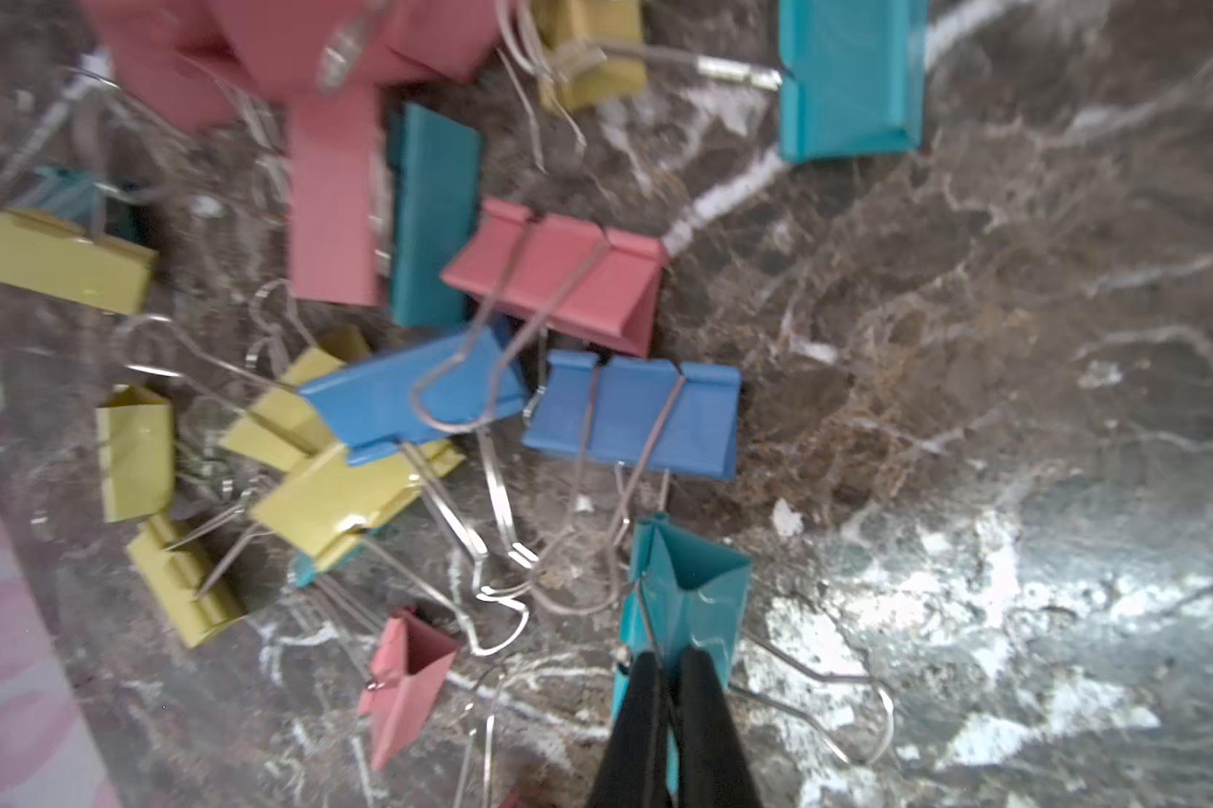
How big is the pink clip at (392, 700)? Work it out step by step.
Real size ≈ 4.6 cm
Edges: (372, 747), (427, 624)
Size in the image = √((427 - 372)² + (747 - 624)²) = 135 px
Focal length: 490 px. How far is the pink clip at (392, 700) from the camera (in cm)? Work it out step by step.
Depth = focal length × real size / size in the image = 490 × 4.6 / 135 = 16.7 cm
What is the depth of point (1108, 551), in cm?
10.3
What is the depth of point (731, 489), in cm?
13.0
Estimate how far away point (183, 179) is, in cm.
17.9
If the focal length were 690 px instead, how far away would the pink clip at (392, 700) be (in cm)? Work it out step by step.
Depth = focal length × real size / size in the image = 690 × 4.6 / 135 = 23.5 cm
